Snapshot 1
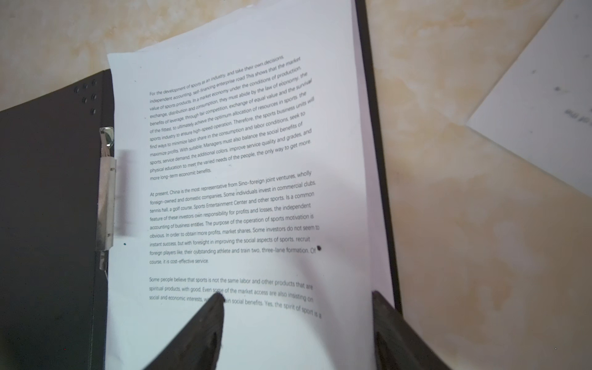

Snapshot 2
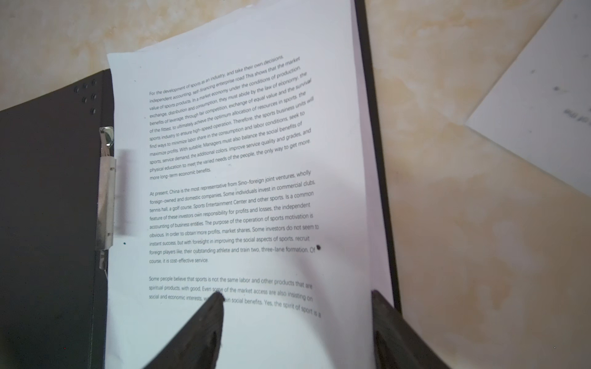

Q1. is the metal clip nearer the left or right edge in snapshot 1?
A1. left

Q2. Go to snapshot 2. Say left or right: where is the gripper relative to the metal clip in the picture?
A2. right

